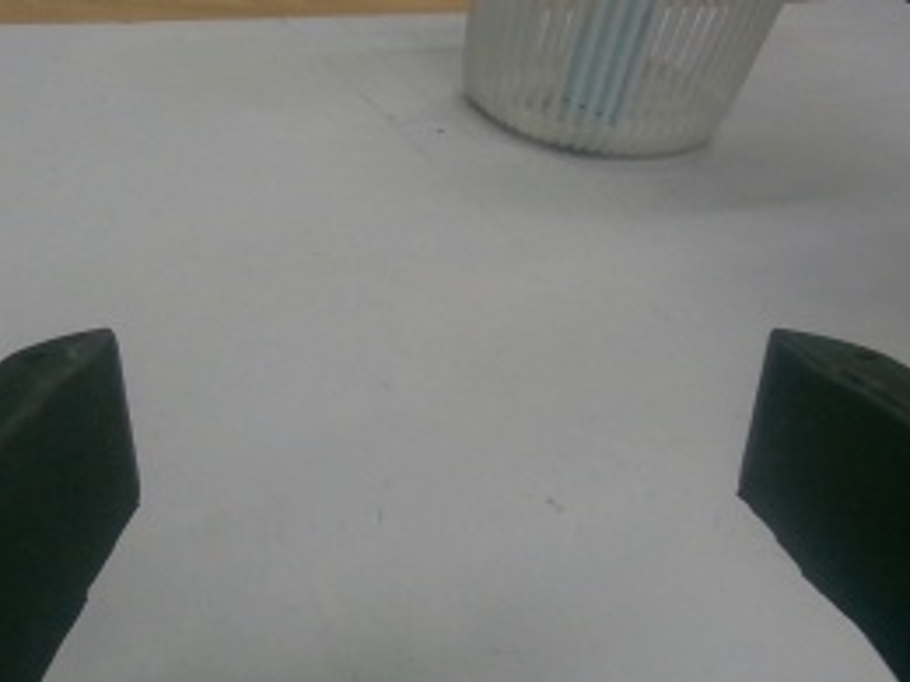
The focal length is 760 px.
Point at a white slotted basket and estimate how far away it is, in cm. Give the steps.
Position in the image: (610, 78)
Opposite edges: (467, 76), (743, 76)
Span in pixels = 743 - 467 = 276 px
Actual span ≈ 11.8 cm
Depth = focal length · actual span / span in pixels = 760 · 11.8 / 276 = 32.5 cm
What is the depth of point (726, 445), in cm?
21.0
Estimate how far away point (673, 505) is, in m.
0.191
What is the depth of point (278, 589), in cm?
15.8
